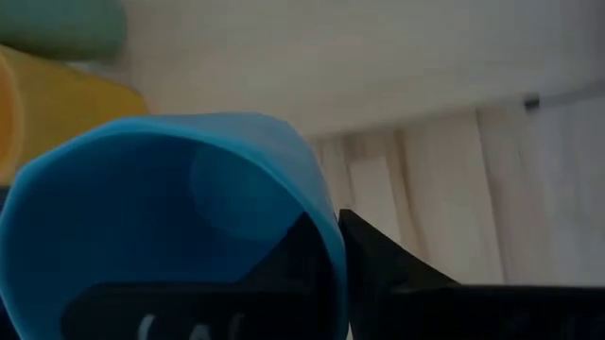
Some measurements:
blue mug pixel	(181, 217)
